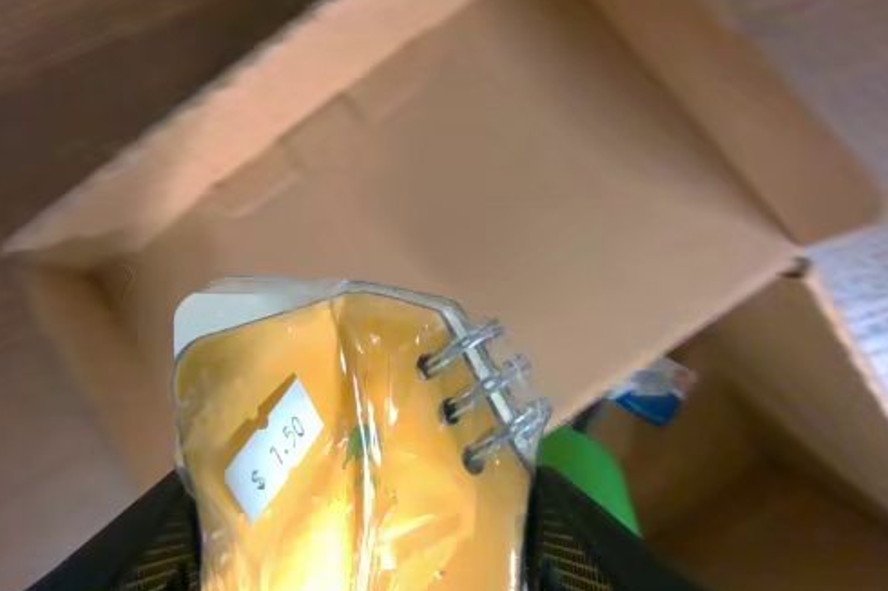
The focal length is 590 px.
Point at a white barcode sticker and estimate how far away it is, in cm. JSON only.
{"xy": [270, 454], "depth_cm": 8.6}
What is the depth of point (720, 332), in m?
0.263
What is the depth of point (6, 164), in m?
0.261
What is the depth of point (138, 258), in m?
0.205
